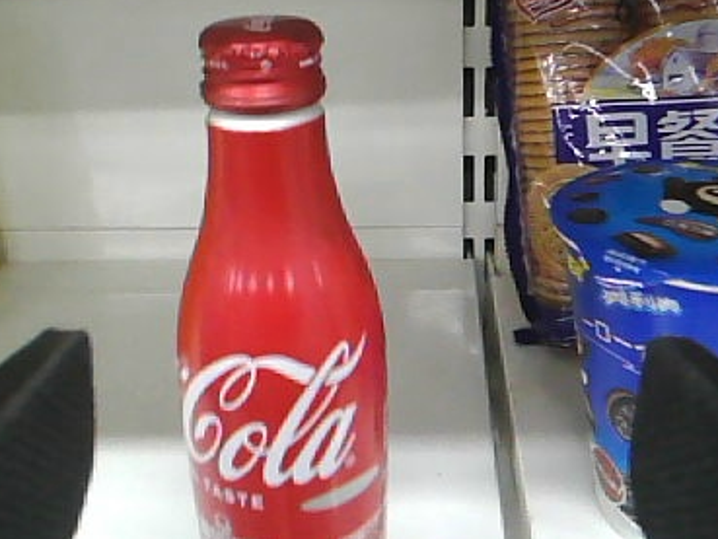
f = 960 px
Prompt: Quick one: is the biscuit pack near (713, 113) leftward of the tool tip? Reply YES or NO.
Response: NO

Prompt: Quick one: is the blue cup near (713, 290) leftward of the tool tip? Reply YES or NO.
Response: NO

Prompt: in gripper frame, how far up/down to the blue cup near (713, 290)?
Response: down by 5.4 cm

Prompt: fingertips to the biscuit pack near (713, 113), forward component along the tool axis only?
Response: 28.1 cm

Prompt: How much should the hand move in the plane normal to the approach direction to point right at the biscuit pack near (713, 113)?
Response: right by 14.5 cm, down by 5.5 cm

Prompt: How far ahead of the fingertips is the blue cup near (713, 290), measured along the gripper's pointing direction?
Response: 12.7 cm

